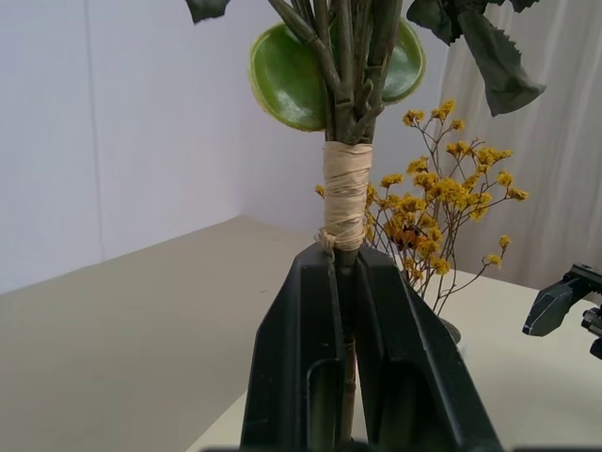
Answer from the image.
foreground pick, the spot at column 579, row 70 vs the spot at column 314, row 30:
spot at column 314, row 30
foreground pick, the spot at column 105, row 211 vs the spot at column 284, row 32:
spot at column 284, row 32
foreground pick, the spot at column 68, row 27 vs the spot at column 295, row 120:
spot at column 295, row 120
distance from camera to the raffia binding located at column 346, row 194 (centimetres):
9
the spot at column 356, row 113 depth (from camera) (centimetres):
9
the spot at column 314, row 30 to the spot at column 579, row 70 straight line (centimetres):
140
